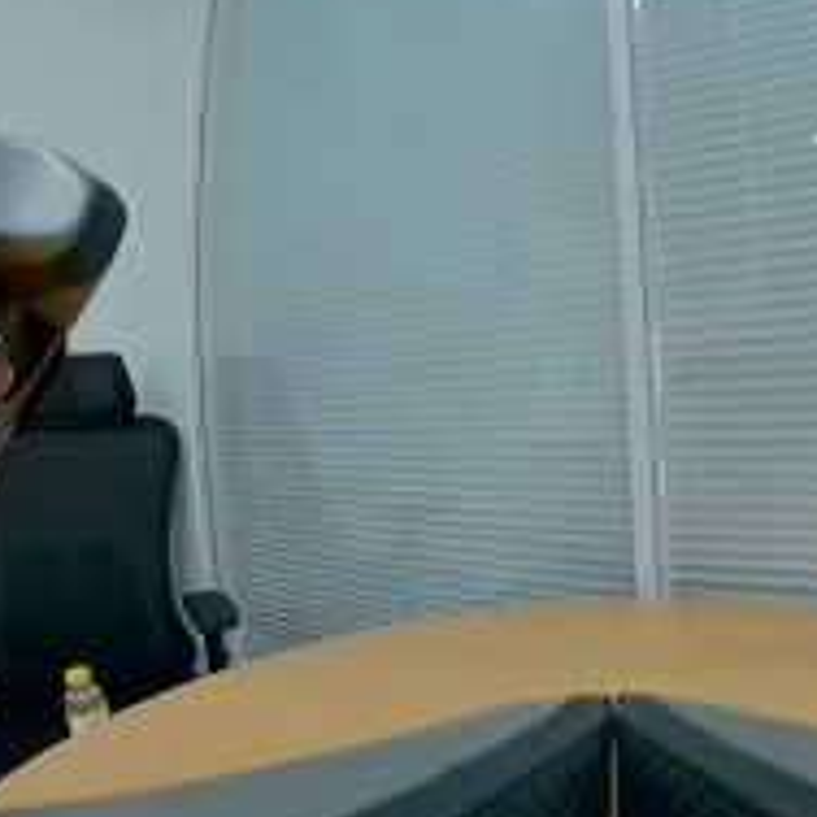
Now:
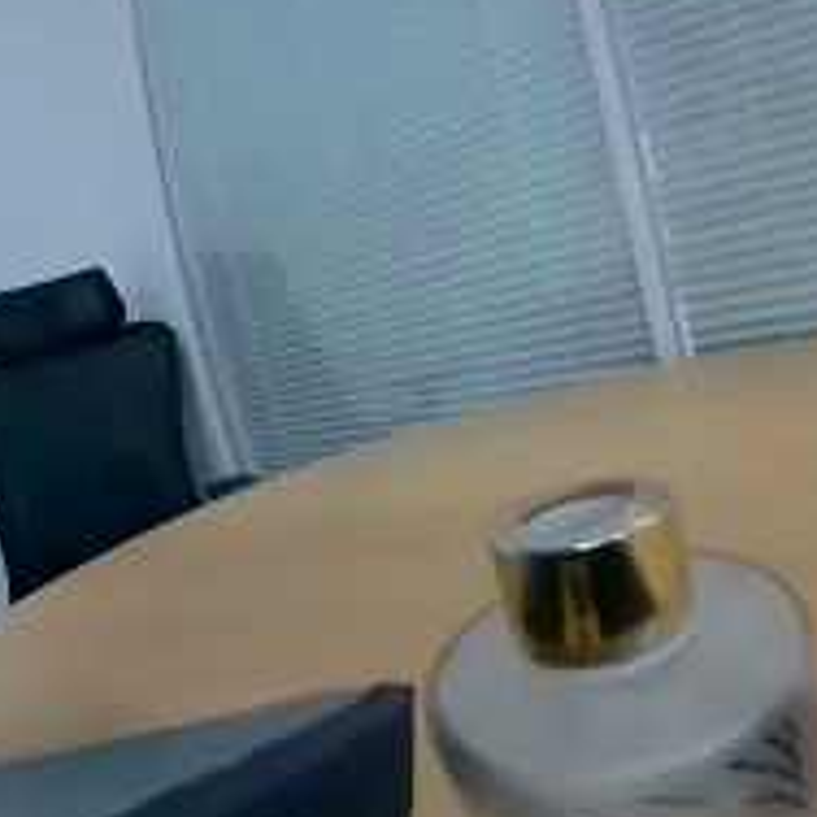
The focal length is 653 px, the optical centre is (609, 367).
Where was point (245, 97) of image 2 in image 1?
[291, 236]
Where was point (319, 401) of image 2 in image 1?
[304, 518]
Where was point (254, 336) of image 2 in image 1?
[255, 460]
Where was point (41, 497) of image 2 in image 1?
[18, 572]
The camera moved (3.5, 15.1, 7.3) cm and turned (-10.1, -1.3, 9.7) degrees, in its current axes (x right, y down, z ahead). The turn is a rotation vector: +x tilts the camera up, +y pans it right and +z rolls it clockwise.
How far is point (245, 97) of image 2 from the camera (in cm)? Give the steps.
Match in image 1: (291, 236)
Lens distortion: too large to triangulate
Estimated depth ≈ 110.8 cm
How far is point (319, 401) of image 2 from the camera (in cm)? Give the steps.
Match in image 1: (304, 518)
Lens distortion: too large to triangulate
Estimated depth ≈ 120.6 cm
